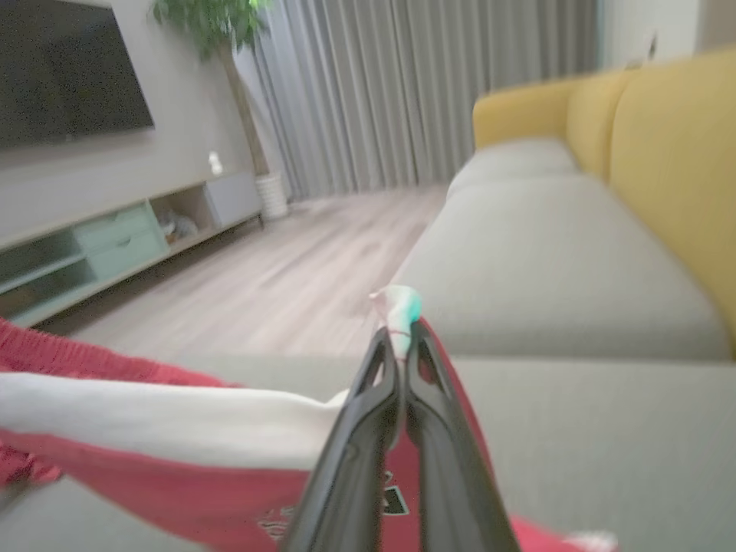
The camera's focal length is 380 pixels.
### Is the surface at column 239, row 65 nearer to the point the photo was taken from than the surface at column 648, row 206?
no

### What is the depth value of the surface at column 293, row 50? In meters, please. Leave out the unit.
3.74

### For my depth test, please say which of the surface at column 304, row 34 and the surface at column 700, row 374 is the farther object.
surface at column 304, row 34

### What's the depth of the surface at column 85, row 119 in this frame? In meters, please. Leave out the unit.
2.32

